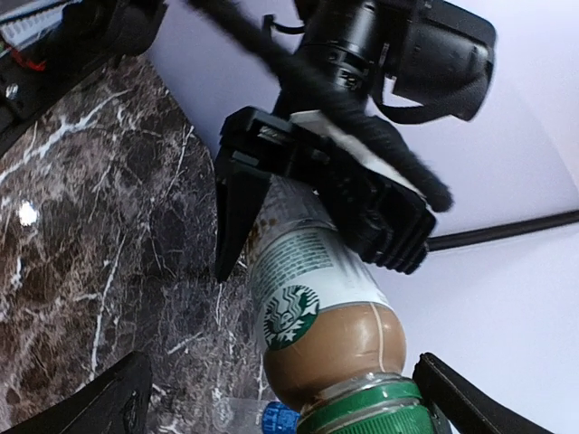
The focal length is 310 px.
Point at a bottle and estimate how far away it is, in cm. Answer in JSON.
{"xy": [330, 334], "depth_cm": 8.3}
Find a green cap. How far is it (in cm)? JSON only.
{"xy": [384, 409], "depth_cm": 6.6}
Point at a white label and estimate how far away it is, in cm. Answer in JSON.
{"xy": [306, 275], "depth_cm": 10.4}
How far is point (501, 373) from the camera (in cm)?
50.1
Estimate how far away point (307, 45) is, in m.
0.167
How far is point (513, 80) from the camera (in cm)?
41.5
